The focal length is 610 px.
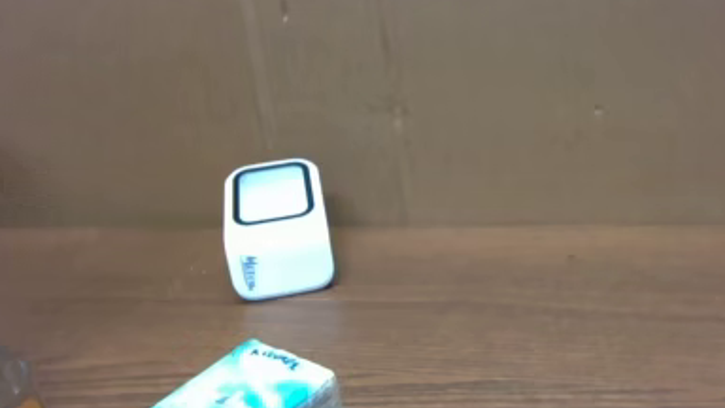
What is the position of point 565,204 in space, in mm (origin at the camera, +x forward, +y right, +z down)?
(597, 202, 1)

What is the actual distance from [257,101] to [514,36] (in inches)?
10.71

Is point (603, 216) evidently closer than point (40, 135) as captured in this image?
Yes

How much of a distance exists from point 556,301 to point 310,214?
8.70 inches

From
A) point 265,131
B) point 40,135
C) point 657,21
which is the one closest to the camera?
point 657,21

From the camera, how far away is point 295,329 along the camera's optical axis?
0.490 meters

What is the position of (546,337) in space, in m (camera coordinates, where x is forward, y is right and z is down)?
(0.429, 0.133, 0.096)

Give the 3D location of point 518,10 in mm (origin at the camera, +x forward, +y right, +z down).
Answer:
(546, 139, -171)

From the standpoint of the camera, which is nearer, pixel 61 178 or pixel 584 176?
pixel 584 176

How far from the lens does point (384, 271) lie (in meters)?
0.566

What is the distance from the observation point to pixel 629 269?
1.647 ft

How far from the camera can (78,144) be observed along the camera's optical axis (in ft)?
2.490

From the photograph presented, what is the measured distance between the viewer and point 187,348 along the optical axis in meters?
0.486

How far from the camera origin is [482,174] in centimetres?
61.3

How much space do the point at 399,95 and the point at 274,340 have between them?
27.1cm

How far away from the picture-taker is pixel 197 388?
0.248m

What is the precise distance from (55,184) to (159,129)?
0.185m

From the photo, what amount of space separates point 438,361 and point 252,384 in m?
0.205

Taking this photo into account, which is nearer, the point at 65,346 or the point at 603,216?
the point at 65,346

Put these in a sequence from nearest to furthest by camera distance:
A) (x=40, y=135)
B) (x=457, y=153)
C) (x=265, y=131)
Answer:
1. (x=457, y=153)
2. (x=265, y=131)
3. (x=40, y=135)

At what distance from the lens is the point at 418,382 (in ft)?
1.325

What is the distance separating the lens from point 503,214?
2.041 ft

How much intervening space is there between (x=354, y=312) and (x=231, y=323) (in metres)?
0.102
